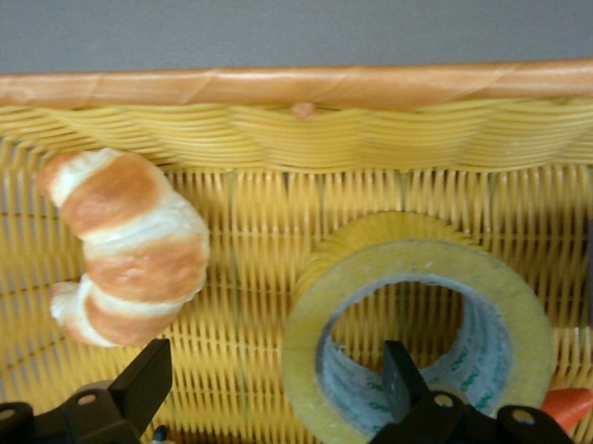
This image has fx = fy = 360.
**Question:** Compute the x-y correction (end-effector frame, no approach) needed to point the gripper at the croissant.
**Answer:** 5.5 centimetres to the left, then 5.9 centimetres up

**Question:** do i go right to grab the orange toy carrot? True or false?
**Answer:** true

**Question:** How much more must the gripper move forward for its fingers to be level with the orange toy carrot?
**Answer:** 1.3 centimetres

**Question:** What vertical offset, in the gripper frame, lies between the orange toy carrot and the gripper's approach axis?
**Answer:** 3.0 centimetres down

